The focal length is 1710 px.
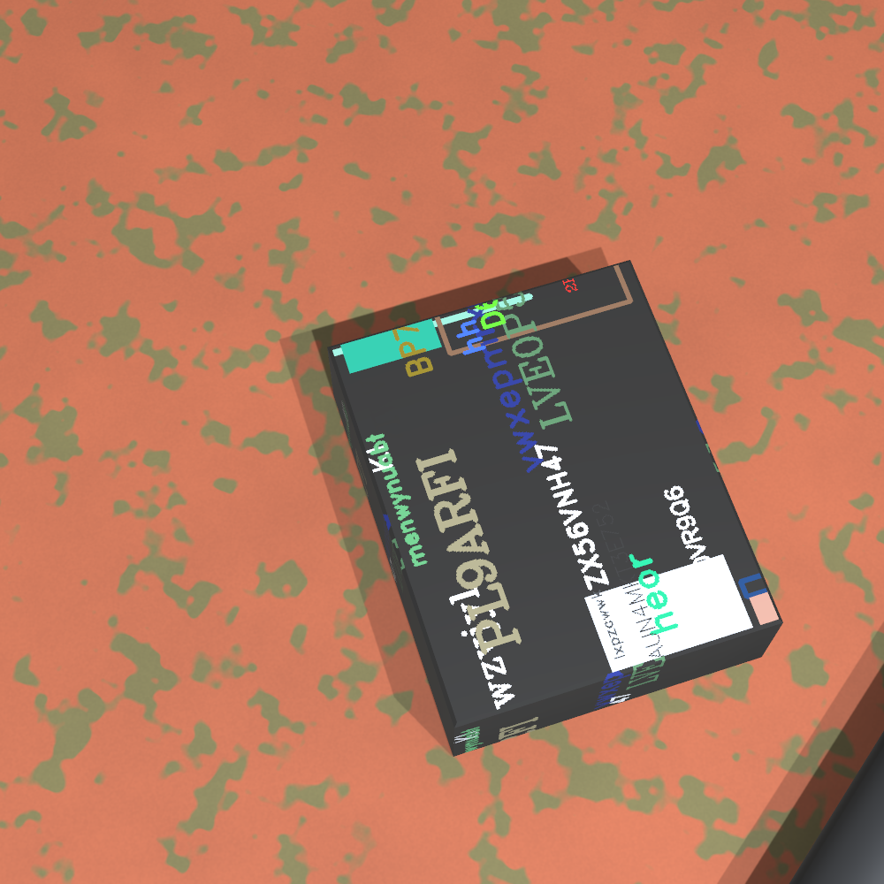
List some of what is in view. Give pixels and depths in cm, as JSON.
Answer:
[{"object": "box", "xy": [549, 506], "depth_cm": 36.4}]

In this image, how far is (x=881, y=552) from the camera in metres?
0.389

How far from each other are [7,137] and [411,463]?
14.7cm

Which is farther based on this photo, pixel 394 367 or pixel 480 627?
pixel 394 367

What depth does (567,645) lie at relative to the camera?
35.2 cm

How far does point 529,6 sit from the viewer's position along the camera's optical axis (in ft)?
1.472

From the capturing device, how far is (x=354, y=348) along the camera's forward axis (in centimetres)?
37.8

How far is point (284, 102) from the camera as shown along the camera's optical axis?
437 mm

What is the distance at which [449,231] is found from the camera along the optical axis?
1.384 ft

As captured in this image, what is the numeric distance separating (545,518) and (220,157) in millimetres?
135

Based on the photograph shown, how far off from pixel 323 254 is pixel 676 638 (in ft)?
0.441

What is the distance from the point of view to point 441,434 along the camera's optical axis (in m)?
0.370

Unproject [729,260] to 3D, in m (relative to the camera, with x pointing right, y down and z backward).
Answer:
(0.071, -0.045, -0.419)

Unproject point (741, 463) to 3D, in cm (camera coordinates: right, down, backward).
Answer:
(7.0, 0.5, -39.8)

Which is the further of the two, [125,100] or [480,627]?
[125,100]

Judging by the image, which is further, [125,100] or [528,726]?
[125,100]

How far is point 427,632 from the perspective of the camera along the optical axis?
13.89 inches

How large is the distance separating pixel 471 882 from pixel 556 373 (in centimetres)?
11.1
